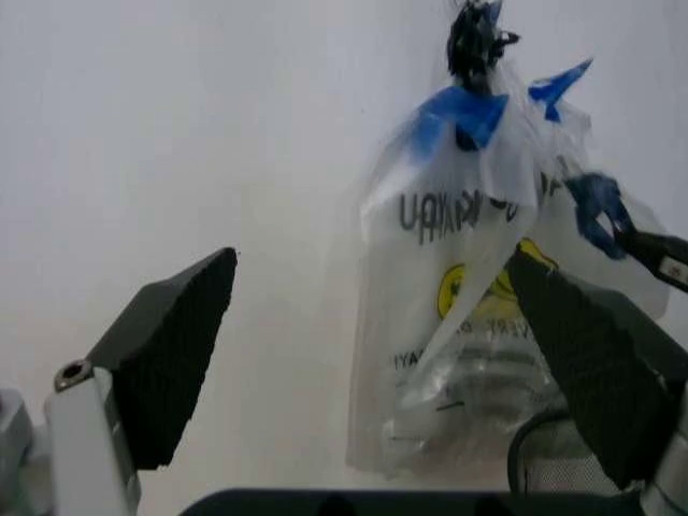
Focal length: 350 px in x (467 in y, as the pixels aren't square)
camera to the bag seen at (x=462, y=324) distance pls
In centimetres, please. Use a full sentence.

From where the picture was taken, the bag seen at (x=462, y=324) is about 43.6 centimeters away.

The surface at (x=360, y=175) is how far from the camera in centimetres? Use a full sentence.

Along the camera's viewing axis, the surface at (x=360, y=175) is 43.3 centimeters out.

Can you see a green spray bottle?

no

